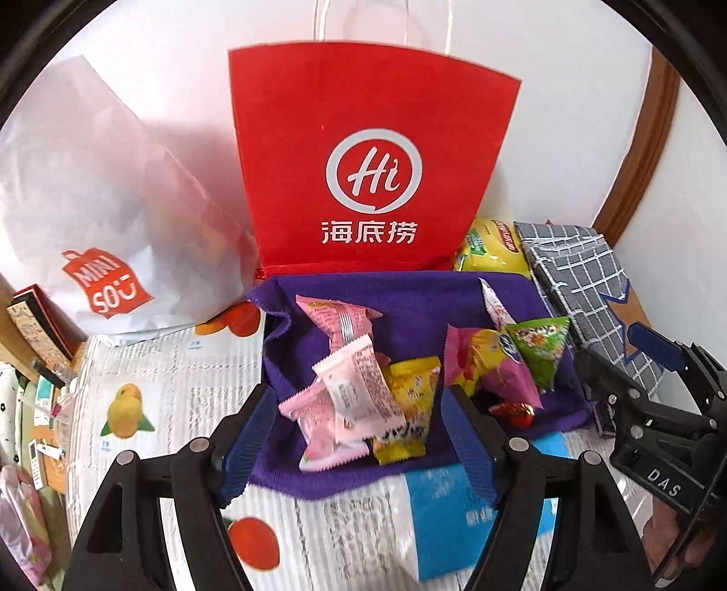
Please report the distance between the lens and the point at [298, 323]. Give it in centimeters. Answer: 29.6 cm.
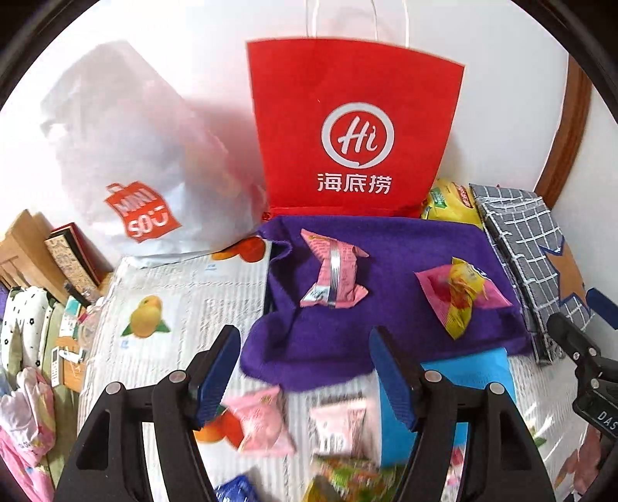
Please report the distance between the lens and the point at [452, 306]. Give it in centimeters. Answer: 24.0 cm.
